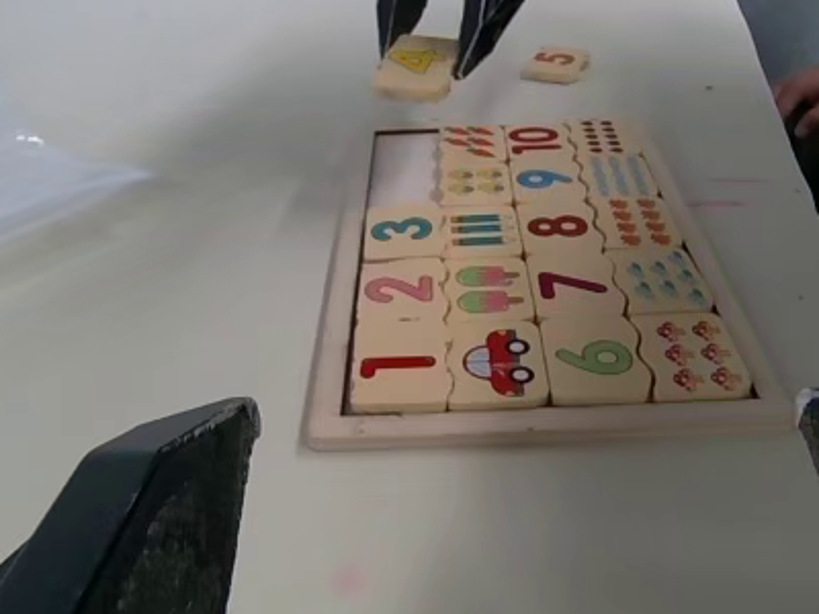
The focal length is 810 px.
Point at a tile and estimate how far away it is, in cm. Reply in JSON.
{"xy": [592, 359], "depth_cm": 23.1}
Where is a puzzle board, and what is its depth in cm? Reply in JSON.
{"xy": [529, 291], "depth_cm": 25.7}
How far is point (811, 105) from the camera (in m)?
0.920
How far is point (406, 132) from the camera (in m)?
0.361
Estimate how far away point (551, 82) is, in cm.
41.1
